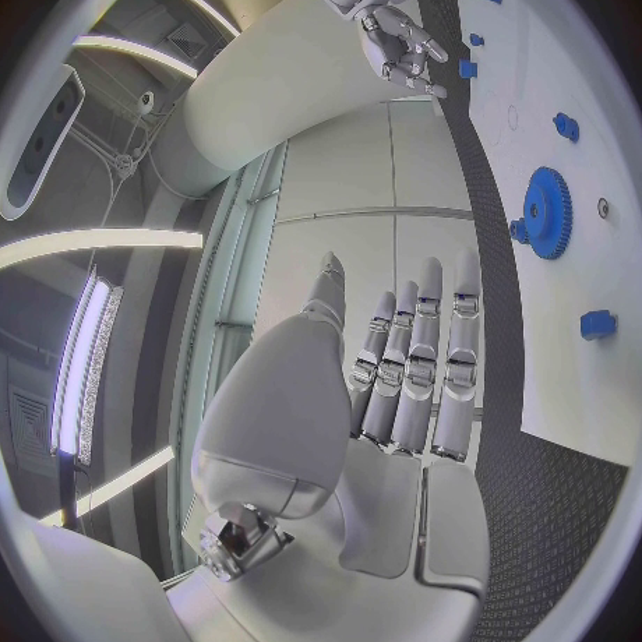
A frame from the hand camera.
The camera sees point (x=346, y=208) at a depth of 104.9 cm.
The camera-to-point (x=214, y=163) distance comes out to 121.0 cm.
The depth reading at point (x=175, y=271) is 159.0 cm.
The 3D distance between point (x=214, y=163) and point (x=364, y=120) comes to 119.8 cm.
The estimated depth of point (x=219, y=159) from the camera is 118.4 cm.
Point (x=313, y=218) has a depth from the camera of 114.4 cm.
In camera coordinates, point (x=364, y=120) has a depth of 105.9 cm.
